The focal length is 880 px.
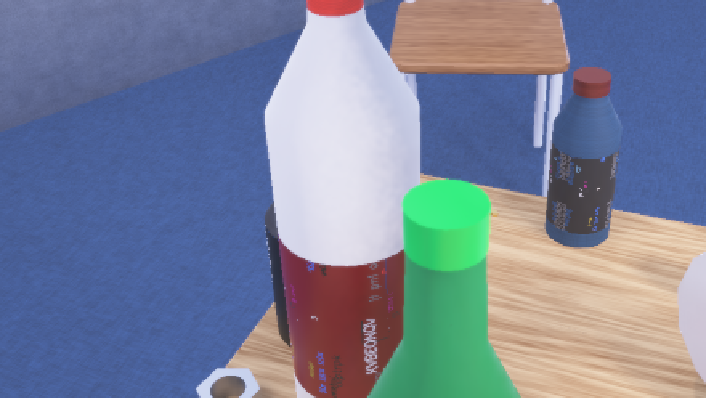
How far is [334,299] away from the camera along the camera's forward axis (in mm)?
522

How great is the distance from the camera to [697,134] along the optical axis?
2655mm

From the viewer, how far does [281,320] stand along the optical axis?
0.664 m

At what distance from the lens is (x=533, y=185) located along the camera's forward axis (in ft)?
8.106

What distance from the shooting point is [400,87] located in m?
0.480

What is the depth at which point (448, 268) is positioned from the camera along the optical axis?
29.5cm

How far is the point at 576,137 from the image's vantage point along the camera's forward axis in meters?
0.701

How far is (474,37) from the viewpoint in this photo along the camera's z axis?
7.270 ft

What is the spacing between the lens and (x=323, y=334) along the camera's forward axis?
1.777ft
